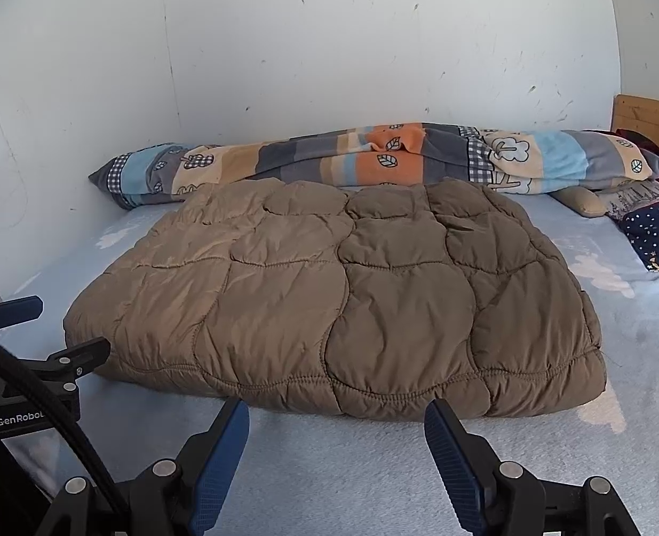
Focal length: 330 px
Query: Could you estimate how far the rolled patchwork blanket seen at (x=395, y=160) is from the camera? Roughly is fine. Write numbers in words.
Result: eight hundred millimetres
